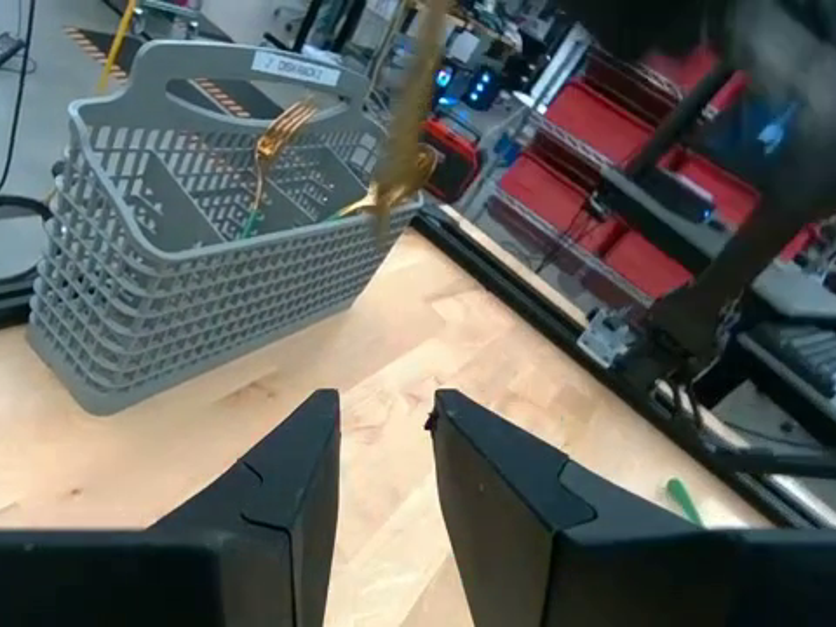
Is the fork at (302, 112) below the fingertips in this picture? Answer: no
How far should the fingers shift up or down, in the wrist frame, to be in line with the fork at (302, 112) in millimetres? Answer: up by 57
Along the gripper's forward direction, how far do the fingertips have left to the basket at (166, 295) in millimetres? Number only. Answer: 193
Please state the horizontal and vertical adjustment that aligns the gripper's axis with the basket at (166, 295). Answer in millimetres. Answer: left by 104 and down by 36
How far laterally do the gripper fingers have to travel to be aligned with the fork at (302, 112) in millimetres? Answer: left by 39
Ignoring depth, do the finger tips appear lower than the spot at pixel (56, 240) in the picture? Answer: yes
